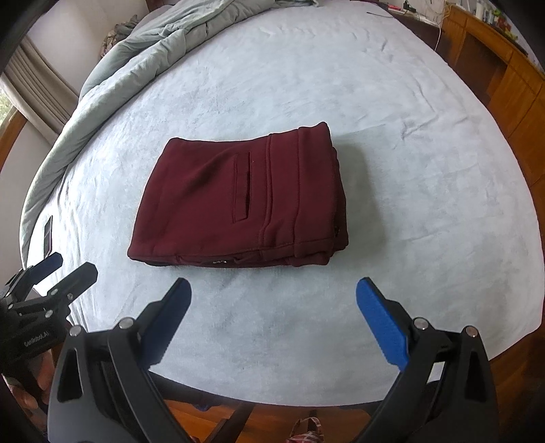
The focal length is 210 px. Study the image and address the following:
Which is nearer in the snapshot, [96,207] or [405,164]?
[405,164]

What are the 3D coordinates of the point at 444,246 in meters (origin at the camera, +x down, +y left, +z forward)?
(0.030, -0.249, 0.225)

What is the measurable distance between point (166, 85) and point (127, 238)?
597mm

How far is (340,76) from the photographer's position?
0.394m

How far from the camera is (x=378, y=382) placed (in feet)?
0.642

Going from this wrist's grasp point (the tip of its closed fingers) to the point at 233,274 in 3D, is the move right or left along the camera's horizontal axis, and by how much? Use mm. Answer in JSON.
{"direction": "left", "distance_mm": 54}

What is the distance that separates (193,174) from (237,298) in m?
0.182

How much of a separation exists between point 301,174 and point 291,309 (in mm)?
166

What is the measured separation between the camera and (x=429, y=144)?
0.917 ft

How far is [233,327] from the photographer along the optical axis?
0.847 ft

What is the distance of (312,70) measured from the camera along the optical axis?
1.396 feet

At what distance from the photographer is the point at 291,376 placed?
0.227 meters

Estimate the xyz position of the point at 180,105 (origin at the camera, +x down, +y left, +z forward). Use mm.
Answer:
(-348, 263, 488)

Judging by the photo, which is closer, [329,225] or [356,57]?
[329,225]

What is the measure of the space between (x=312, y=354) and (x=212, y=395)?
0.175 m

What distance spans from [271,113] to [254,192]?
24.0 cm

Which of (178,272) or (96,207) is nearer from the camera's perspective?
(178,272)

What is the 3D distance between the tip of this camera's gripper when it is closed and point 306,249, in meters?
0.084

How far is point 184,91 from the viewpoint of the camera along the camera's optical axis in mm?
519

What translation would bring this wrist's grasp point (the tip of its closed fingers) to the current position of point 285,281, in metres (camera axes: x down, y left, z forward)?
(0.035, -0.017, 0.135)

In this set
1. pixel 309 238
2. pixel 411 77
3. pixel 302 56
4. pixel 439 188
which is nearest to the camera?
pixel 309 238

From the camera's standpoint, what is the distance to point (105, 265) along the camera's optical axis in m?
0.328

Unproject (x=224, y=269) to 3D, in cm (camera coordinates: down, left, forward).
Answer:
(6.1, 6.5, 28.4)

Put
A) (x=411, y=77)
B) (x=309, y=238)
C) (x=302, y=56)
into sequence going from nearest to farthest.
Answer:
(x=309, y=238) → (x=411, y=77) → (x=302, y=56)

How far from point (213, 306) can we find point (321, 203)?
0.654 feet

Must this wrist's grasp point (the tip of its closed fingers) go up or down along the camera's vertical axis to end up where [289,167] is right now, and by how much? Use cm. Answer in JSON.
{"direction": "up", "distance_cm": 10.6}

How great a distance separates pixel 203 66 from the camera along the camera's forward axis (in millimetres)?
563
